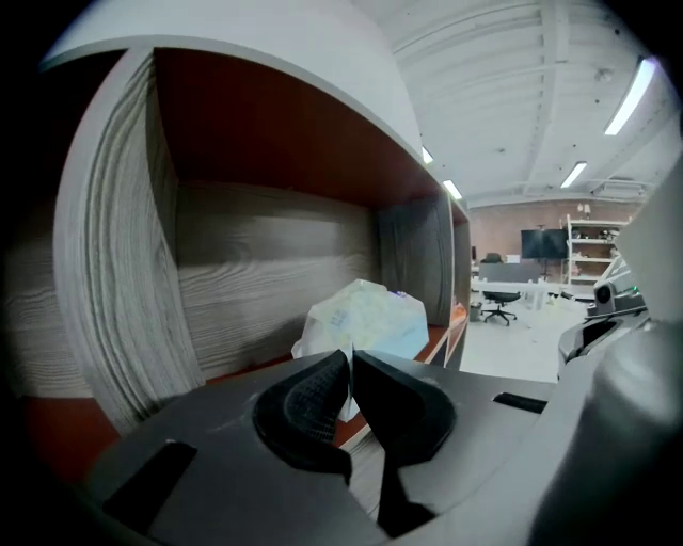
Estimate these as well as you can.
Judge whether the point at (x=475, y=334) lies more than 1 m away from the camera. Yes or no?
Yes.

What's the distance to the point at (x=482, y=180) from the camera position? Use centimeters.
283.0

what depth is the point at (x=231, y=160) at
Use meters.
0.100

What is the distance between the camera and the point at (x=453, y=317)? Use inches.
12.7

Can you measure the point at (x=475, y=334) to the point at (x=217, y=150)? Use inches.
114.2

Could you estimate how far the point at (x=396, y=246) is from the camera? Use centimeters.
27.6

